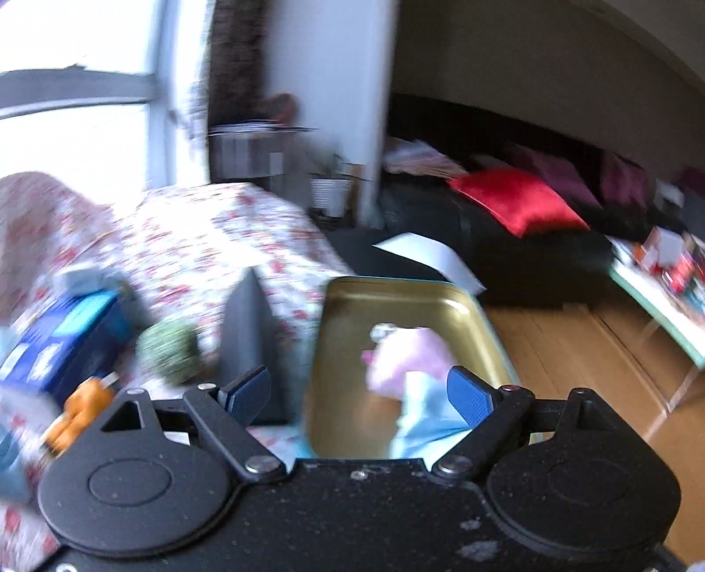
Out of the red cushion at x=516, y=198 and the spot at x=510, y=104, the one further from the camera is the spot at x=510, y=104.
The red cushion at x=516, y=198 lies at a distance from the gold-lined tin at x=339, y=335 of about 36.3 inches.
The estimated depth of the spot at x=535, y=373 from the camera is 33.5 inches.
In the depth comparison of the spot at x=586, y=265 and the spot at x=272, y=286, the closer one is the spot at x=272, y=286.
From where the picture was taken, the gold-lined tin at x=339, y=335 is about 14.5 inches away.
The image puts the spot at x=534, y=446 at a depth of 2.4 inches.
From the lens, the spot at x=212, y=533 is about 1.6 inches away.
